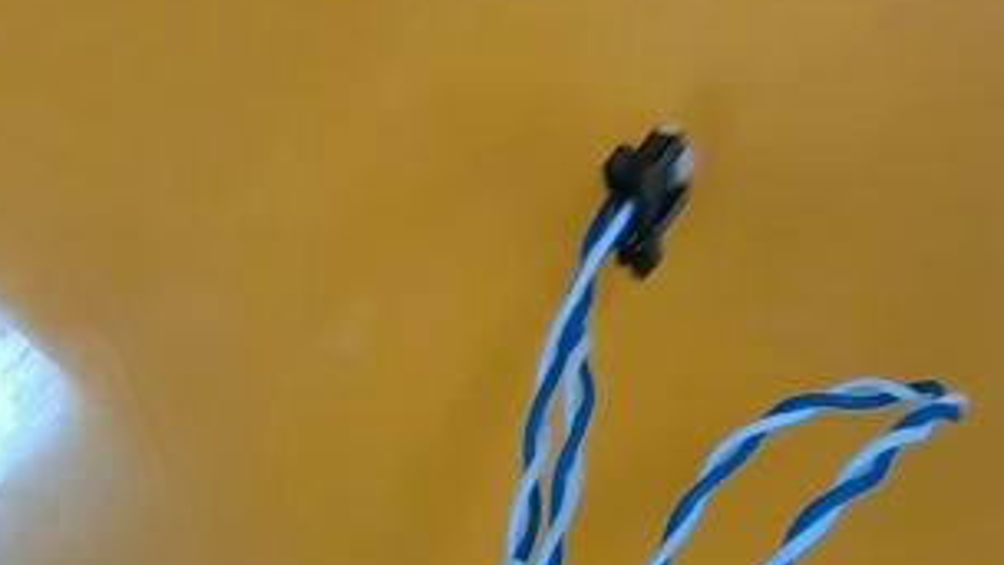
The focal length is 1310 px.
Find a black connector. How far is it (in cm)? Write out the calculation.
Pixel: (655, 183)
Opposite edges: (648, 133), (648, 272)
Apparent span = 272 - 133 = 139 px
Actual span ≈ 1.5 cm
Distance = focal length · actual span / apparent span = 1310 · 1.5 / 139 = 14.1 cm
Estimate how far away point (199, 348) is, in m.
0.15
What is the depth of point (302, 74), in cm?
14.1
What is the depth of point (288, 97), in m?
0.14
